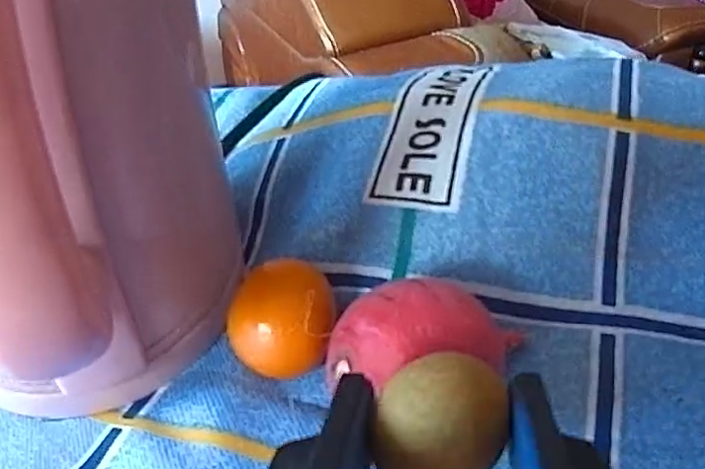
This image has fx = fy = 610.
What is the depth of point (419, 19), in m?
1.002
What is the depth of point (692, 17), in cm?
181.1
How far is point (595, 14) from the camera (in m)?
1.958
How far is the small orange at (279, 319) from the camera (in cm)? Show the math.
Real size ≈ 3.9 cm
Edges: (263, 375), (297, 260)
Apparent size = √((297 - 263)² + (375 - 260)²) = 120 px
Distance = focal length · real size / apparent size = 610 · 3.9 / 120 = 19.8 cm
